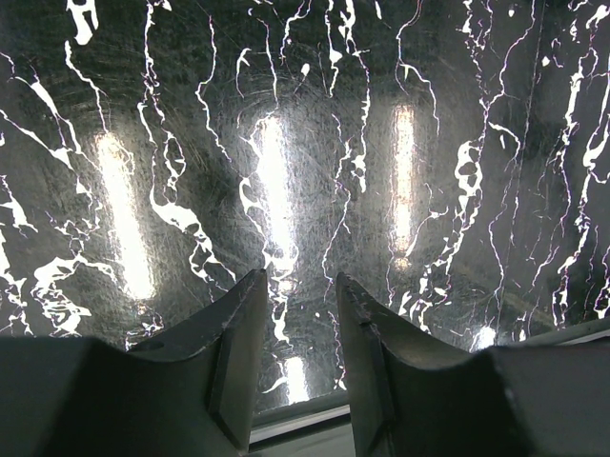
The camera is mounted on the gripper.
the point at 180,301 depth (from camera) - 25.3 cm
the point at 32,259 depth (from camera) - 21.8 cm
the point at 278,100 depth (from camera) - 23.1 cm
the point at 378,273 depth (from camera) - 29.3 cm
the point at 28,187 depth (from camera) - 20.6 cm
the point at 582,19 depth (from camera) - 27.5 cm
